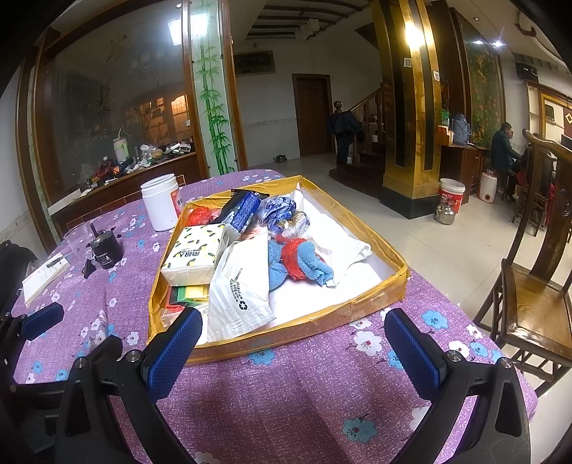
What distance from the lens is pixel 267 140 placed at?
4.218 m

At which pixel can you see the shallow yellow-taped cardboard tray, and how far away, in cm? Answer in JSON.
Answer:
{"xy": [286, 334], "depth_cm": 15.4}

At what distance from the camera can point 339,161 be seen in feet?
10.519

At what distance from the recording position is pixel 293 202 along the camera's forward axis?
28.1 centimetres

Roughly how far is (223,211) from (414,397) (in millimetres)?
329

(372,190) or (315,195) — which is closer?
(315,195)

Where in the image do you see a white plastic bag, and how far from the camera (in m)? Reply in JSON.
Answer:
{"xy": [241, 289], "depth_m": 0.141}

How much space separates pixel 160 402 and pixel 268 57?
5.166 metres

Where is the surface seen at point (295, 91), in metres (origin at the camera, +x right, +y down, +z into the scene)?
(0.074, -3.355, 3.913)

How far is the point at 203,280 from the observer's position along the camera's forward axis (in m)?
0.183

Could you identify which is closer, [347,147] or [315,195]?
[315,195]

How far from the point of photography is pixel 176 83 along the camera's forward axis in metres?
0.934

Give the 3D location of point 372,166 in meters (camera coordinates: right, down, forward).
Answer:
(1.074, -1.064, 2.661)

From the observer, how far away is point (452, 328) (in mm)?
150

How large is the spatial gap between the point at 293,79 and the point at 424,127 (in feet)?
11.811

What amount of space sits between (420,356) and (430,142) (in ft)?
7.180

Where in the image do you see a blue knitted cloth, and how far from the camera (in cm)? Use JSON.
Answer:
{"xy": [304, 266], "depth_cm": 21.3}

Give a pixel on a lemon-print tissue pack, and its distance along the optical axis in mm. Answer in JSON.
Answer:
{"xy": [195, 255], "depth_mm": 184}

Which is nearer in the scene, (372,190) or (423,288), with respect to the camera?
(423,288)

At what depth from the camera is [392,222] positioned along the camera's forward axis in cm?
185.8

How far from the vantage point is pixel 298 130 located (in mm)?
4374

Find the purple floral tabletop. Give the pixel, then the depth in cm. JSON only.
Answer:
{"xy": [304, 393], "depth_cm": 13.4}
